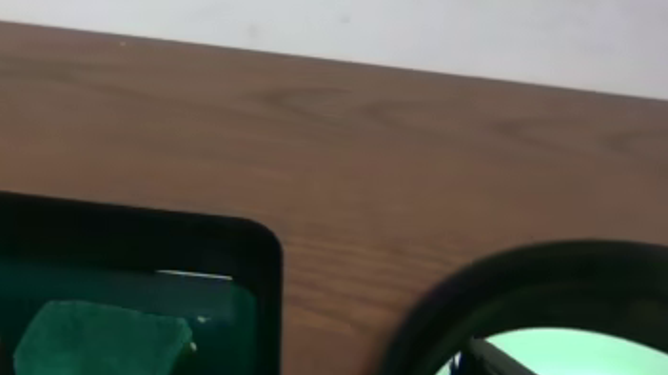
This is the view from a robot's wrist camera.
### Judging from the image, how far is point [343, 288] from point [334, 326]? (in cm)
About 2.9 centimeters

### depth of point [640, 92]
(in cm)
About 66.3 centimeters

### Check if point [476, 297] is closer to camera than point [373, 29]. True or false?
True

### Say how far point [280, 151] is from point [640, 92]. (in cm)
About 40.6 centimeters

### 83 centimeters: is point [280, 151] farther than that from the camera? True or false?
False

